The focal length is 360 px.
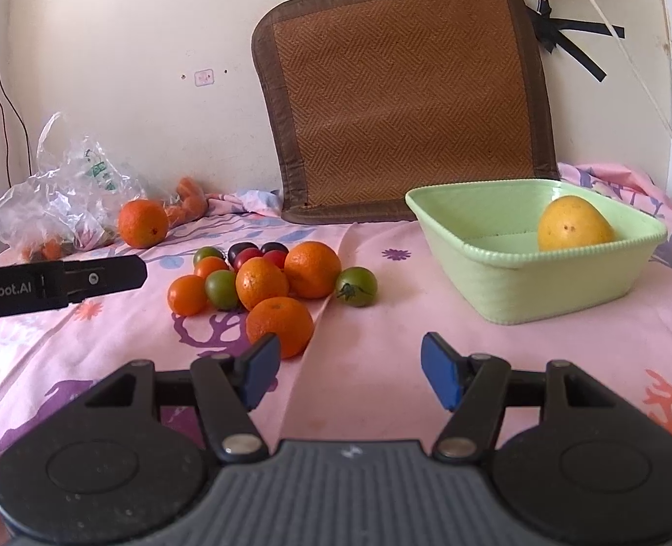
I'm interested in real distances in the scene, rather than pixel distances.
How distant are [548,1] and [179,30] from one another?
557 mm

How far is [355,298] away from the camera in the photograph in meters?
0.238

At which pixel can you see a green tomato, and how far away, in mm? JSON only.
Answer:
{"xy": [356, 286], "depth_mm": 235}

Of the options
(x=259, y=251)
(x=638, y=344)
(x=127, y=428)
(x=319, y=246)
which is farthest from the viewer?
(x=259, y=251)

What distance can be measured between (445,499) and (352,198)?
0.468 meters

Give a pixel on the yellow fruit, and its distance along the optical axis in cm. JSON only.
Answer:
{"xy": [574, 225], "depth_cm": 19.9}

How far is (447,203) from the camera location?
319mm

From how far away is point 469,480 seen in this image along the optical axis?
1.81 inches

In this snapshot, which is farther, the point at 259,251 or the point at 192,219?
the point at 192,219

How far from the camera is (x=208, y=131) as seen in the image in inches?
20.34

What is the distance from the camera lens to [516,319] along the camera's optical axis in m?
0.202

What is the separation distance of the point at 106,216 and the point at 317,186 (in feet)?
1.058

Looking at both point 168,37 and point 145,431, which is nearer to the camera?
point 145,431

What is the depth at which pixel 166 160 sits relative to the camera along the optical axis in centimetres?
55.0

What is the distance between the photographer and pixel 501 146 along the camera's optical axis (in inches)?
16.91

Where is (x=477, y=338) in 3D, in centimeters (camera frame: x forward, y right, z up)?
(19.9, 8.2, -3.9)

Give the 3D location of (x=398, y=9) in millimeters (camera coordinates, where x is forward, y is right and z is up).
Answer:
(376, 79, 339)

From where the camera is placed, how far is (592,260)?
173 millimetres

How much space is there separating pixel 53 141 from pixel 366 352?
55.7 cm
